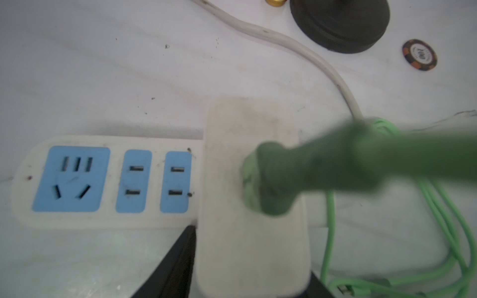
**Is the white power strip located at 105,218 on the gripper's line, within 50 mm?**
No.

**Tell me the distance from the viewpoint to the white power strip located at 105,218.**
91 mm, roughly.

